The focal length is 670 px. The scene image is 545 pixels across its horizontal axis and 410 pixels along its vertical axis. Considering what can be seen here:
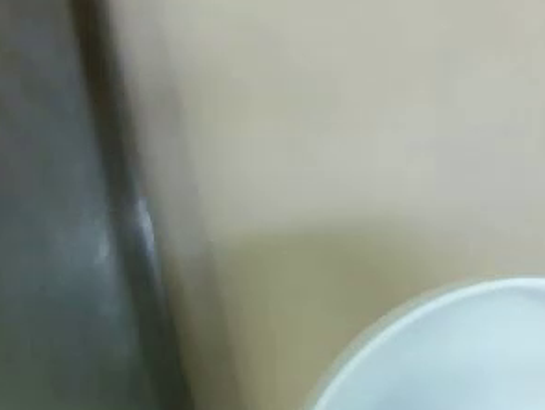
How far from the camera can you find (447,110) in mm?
261

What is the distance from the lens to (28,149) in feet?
0.830

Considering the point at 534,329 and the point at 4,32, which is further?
the point at 4,32

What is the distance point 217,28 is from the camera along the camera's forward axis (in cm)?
25.5

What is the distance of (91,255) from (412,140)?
0.134 metres

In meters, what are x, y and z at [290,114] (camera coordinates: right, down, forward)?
(0.007, -0.035, 0.259)

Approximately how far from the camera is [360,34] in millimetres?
257

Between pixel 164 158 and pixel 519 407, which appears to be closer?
pixel 519 407

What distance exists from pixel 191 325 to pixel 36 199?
80 millimetres

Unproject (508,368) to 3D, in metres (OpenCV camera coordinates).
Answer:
(0.058, 0.039, 0.154)

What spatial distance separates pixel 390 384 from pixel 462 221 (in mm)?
125

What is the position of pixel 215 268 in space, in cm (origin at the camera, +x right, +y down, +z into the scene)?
(-2.2, 2.5, 26.3)

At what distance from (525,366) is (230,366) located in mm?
141

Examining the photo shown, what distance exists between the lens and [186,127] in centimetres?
25.8

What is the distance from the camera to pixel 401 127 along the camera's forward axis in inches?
10.27

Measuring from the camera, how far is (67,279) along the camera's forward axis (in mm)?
258

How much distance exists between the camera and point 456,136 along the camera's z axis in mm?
262

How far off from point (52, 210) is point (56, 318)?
4.4 cm

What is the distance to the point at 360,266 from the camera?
0.869 ft

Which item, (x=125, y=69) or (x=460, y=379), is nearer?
(x=460, y=379)

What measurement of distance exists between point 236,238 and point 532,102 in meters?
0.133
